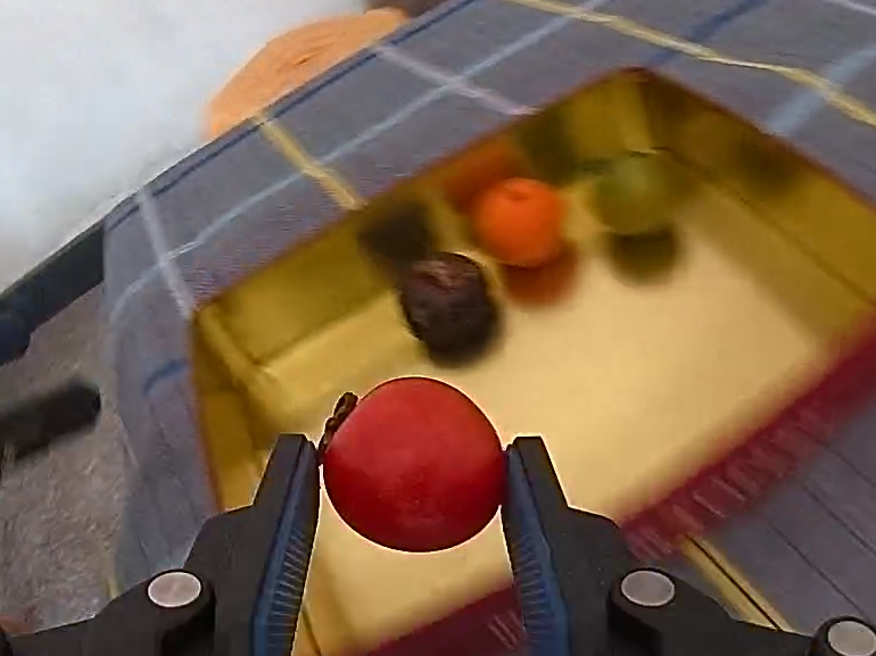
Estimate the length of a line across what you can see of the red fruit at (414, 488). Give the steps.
Physical span ~ 3.1 cm
Opposite edges: (414, 376), (414, 554)
Span in pixels = 554 - 376 = 178 px
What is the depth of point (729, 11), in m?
0.395
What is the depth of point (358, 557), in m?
0.234
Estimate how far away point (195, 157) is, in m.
0.528
